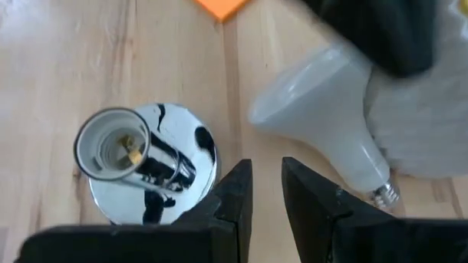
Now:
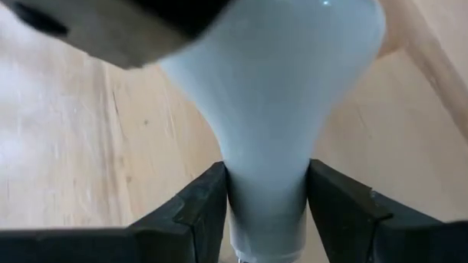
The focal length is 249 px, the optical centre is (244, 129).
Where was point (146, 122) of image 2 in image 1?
[157, 22]
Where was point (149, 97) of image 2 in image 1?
[163, 8]
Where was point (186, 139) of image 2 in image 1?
[184, 39]
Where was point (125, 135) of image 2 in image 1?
[138, 27]
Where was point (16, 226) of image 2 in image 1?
[29, 70]
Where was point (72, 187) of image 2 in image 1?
[85, 53]
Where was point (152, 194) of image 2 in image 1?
[149, 68]
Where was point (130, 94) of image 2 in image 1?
[149, 2]
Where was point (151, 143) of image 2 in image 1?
[157, 36]
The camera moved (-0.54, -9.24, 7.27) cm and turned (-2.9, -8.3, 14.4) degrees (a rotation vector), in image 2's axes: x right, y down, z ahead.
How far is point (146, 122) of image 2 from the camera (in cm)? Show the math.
In image 1: (157, 22)
Lens distortion: small
Corrected for the turn = (157, 22) rotated by (2.9, 8.3, -14.4) degrees = (170, 32)
Parallax in y = 32 − 122 = -90 px
Pixels from centre = 32 − 129 = -97 px
Depth = (focal length × move down − pixels from centre × move ahead) ÷ parallax = (249 × (-9.24) − (-97) × 7.27) ÷ (-90) = (-2300.76 − (-705.19)) ÷ (-90) = -1595.57 ÷ (-90) = 17.7 cm
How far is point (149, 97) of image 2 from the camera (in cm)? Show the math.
In image 1: (163, 8)
Lens distortion: small
Corrected for the turn = (163, 8) rotated by (2.9, 8.3, -14.4) degrees = (171, 17)
Parallax in y = 17 − 97 = -80 px
Pixels from centre = 17 − 129 = -112 px
Depth = (focal length × move down − pixels from centre × move ahead) ÷ parallax = (249 × (-9.24) − (-112) × 7.27) ÷ (-80) = (-2300.76 − (-814.24)) ÷ (-80) = -1486.52 ÷ (-80) = 18.6 cm
